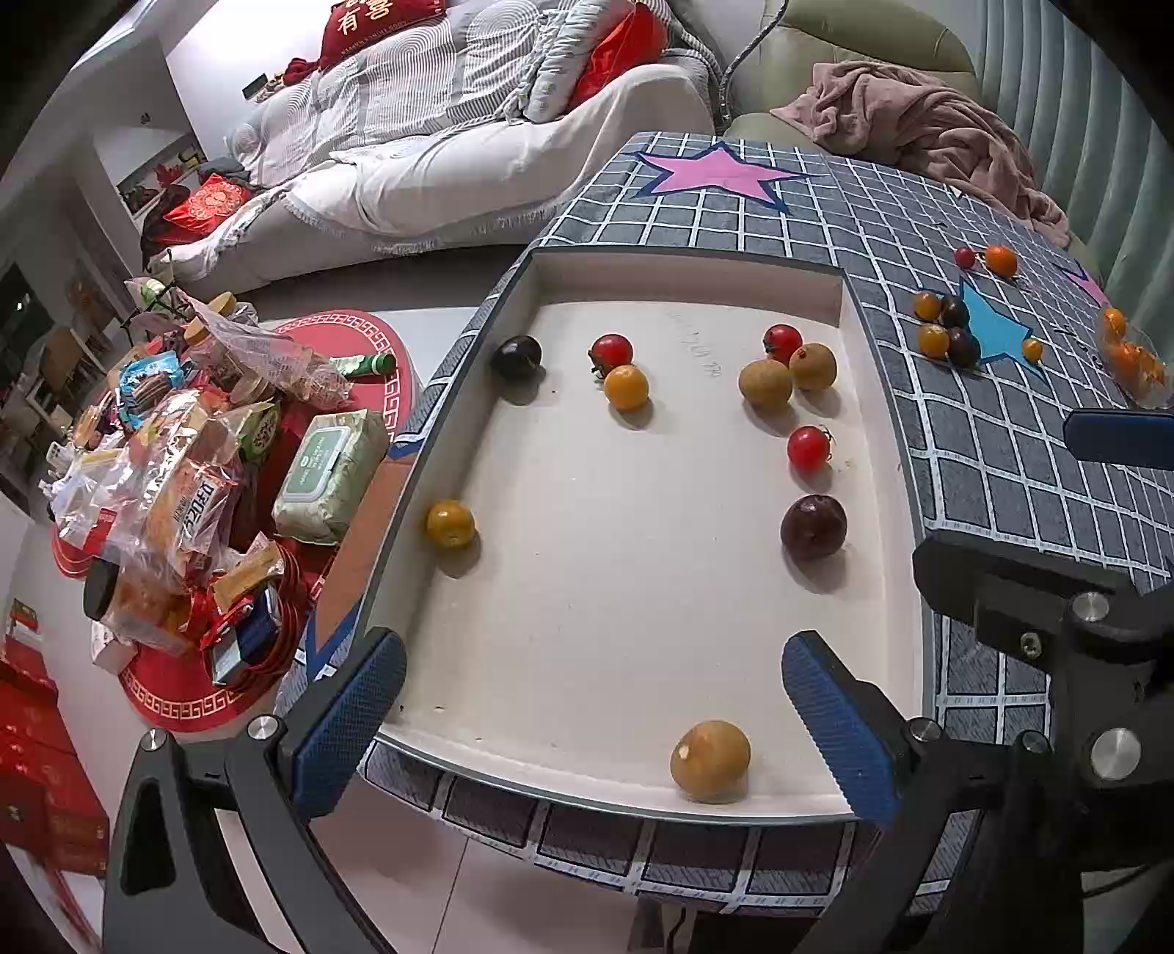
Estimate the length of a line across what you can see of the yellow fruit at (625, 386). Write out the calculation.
Actual span ~ 2.2 cm
Edge pixels: (616, 368), (636, 408)
Apparent span = sqrt((636 - 616)**2 + (408 - 368)**2) = 45 px
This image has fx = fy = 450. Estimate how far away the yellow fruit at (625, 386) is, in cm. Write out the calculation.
Depth = focal length * actual span / apparent span = 450 * 2.2 / 45 = 22.0 cm
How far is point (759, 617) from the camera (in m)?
0.17
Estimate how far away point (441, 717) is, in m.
0.16
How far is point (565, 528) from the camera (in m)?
0.20
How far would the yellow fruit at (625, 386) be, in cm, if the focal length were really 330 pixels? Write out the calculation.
Depth = focal length * actual span / apparent span = 330 * 2.2 / 45 = 16.1 cm
